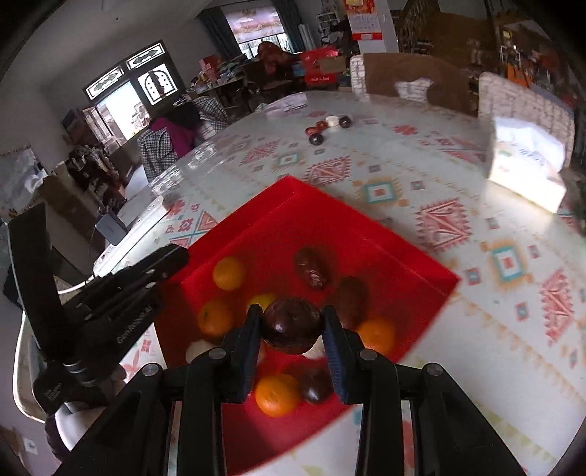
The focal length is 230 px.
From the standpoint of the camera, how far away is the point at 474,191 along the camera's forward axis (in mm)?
216

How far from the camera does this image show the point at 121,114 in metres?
2.871

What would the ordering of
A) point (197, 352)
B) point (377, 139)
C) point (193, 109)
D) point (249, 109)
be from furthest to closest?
1. point (249, 109)
2. point (193, 109)
3. point (377, 139)
4. point (197, 352)

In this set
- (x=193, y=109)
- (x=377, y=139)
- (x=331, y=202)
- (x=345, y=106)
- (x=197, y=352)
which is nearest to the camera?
(x=197, y=352)

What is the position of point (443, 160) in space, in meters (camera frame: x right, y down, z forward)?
(0.237, -0.142, 0.266)

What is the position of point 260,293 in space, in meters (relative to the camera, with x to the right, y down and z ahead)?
(-0.029, 0.040, 0.220)

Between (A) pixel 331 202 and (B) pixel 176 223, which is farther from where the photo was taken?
(B) pixel 176 223

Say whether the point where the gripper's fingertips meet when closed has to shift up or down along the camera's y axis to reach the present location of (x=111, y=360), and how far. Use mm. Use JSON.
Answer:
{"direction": "down", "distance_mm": 22}

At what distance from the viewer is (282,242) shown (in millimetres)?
251

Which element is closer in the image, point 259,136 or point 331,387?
point 331,387

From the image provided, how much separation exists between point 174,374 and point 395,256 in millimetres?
195

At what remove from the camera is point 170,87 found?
3266 mm

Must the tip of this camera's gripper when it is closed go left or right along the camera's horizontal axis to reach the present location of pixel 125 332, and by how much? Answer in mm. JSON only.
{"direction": "left", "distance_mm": 93}

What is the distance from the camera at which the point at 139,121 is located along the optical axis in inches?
127.53

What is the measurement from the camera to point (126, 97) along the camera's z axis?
9.013 feet

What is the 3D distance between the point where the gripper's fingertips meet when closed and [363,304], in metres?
0.065

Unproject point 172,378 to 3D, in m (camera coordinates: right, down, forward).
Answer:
(-0.042, 0.045, 0.063)

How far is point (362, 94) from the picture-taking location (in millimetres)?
533

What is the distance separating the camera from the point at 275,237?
260 millimetres

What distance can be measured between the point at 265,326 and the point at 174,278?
20.0cm

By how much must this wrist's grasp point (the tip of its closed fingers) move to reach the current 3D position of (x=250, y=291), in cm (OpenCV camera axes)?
(-4.1, 0.3, 9.5)

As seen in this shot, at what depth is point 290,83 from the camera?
8.394ft

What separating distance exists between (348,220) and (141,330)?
0.206m

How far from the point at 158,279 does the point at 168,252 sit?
1.88 inches

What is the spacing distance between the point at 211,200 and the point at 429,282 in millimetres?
340

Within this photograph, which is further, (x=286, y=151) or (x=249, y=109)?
(x=249, y=109)

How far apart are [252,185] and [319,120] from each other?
0.259 m
